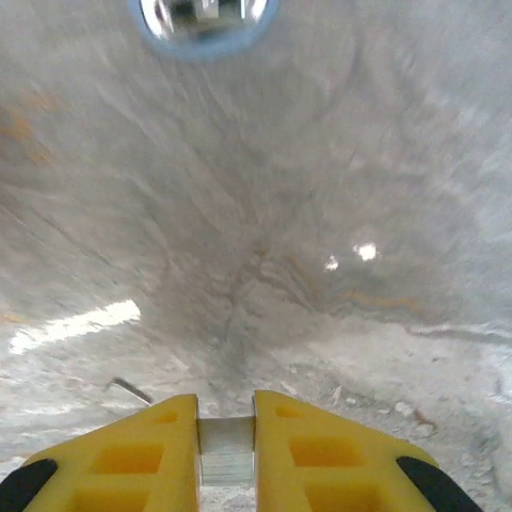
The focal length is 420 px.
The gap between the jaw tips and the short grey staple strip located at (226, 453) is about 1 centimetre.
